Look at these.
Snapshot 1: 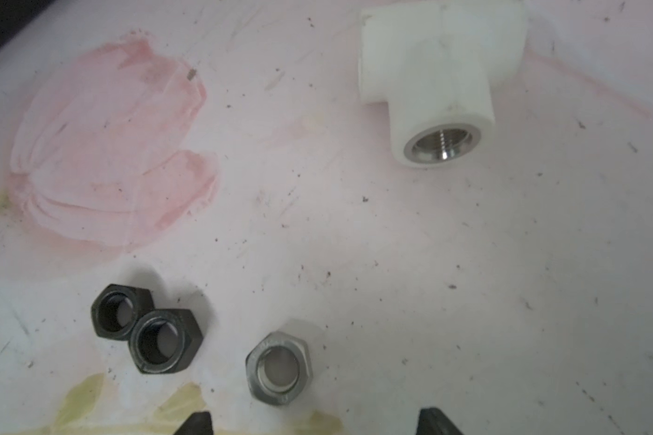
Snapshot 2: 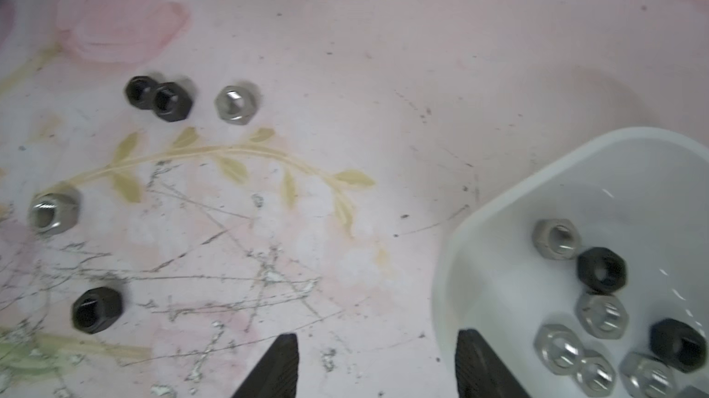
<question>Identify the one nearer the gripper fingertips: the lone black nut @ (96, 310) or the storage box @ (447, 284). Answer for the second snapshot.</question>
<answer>storage box</answer>
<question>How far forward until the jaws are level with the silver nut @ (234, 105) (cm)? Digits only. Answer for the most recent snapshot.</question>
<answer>17</answer>
